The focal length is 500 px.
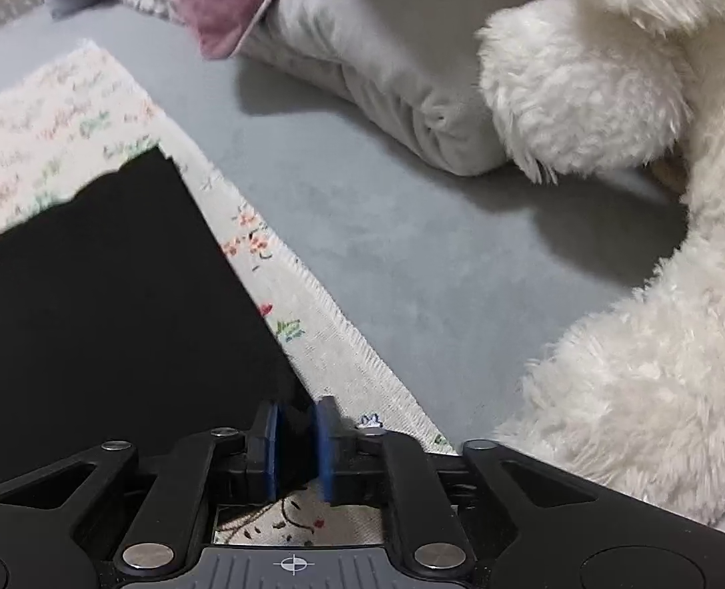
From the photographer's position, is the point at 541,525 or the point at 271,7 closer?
the point at 541,525

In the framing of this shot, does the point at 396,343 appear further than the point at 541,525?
Yes

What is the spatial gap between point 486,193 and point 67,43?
2.148 ft

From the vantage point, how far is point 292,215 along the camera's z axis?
0.778ft

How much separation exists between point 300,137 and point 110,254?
13.1 centimetres

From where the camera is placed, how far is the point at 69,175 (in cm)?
29.2

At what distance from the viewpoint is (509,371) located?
0.172 meters

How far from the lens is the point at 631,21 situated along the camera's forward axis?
0.429ft

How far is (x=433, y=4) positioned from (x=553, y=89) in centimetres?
7.9

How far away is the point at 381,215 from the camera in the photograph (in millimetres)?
231

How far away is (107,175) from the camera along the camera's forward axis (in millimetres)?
268

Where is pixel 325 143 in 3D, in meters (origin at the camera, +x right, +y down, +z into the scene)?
(-0.020, -0.087, 0.279)

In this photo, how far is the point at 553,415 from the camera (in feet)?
0.427

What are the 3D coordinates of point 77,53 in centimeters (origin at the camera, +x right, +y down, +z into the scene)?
(-34.3, -30.2, 49.1)

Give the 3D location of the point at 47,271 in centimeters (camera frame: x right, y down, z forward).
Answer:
(-16.0, -1.2, 21.9)

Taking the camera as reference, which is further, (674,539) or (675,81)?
(675,81)

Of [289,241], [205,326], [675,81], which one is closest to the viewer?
[675,81]

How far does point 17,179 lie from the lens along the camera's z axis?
30.3 cm

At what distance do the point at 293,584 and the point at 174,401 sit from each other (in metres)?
0.132

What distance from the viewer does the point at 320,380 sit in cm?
17.7

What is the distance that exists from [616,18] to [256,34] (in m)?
0.242

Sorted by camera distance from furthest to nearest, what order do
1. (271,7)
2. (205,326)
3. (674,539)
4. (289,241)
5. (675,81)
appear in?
(271,7)
(289,241)
(205,326)
(675,81)
(674,539)

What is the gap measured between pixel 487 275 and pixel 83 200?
0.224m
